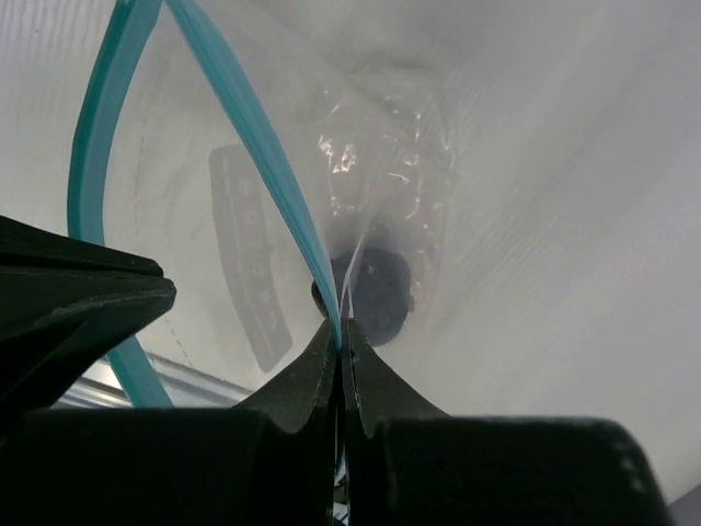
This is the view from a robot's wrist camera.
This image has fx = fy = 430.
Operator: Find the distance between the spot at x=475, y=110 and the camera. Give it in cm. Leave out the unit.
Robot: 23.7
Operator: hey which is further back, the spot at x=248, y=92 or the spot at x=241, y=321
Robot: spot at x=241, y=321
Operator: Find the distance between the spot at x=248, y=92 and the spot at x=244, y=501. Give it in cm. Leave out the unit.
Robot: 22.9
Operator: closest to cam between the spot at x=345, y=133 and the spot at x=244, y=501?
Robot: spot at x=244, y=501
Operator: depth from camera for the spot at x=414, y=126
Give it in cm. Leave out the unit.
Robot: 24.0
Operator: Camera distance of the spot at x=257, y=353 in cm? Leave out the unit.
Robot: 31.8
